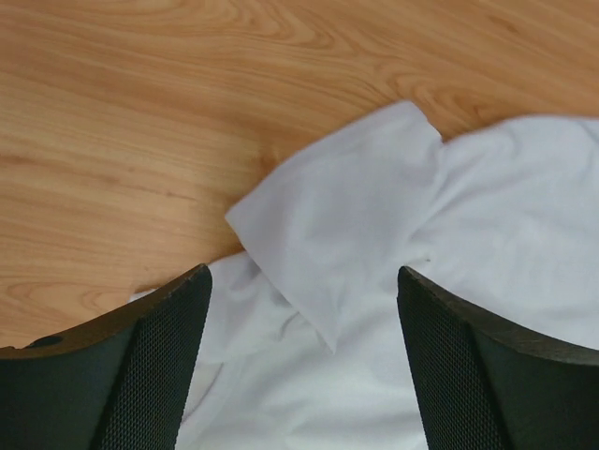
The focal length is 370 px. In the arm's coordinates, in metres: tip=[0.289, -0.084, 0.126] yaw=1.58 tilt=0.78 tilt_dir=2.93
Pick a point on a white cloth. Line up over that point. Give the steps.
White cloth: pixel (489, 211)
Spot straight below the gripper: (272, 242)
Offset right in the picture ~ 0.179 m
Offset up in the picture ~ 0.019 m
Picture right, in the arm's axes = (cos(yaw), sin(yaw)) = (cos(1.58), sin(1.58)) = (-0.009, 1.000)
Picture up, in the arm's axes = (-sin(yaw), cos(yaw)) = (-1.000, -0.009)
Move = offset right * picture right + offset up * picture up = 0.179 * (-0.009, 1.000) + 0.019 * (-1.000, -0.009) = (-0.021, 0.179) m
New position = tip + move = (0.289, -0.084) + (-0.021, 0.179) = (0.268, 0.095) m
Distance to move = sqrt((-0.021)**2 + 0.179**2) = 0.180 m
Lined up already (within 0.02 m)? 0.180 >= 0.02, so no
